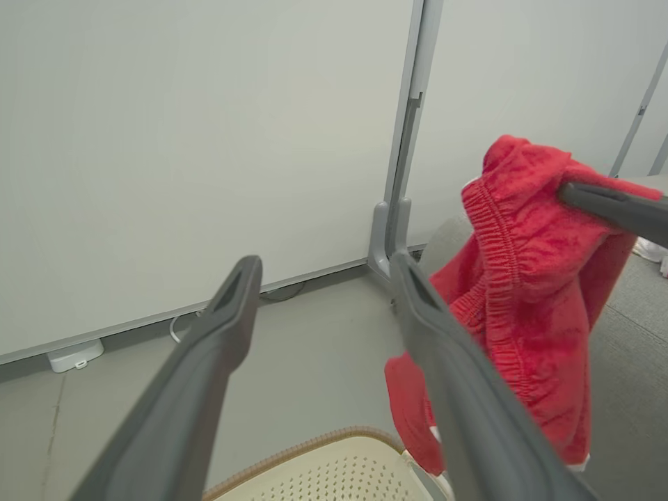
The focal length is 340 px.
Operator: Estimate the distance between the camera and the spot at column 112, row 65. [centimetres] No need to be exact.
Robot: 47 cm
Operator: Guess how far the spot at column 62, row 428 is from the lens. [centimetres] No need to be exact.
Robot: 57 cm
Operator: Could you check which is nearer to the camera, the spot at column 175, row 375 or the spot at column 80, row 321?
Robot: the spot at column 175, row 375
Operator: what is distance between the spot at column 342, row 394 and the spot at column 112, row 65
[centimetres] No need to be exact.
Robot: 67 cm
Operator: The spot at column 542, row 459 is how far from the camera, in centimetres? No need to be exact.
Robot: 5 cm
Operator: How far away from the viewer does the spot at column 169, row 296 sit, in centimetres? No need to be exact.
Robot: 70 cm
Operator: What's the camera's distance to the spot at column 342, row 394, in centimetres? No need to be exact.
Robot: 67 cm
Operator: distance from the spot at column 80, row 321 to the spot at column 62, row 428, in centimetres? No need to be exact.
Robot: 18 cm
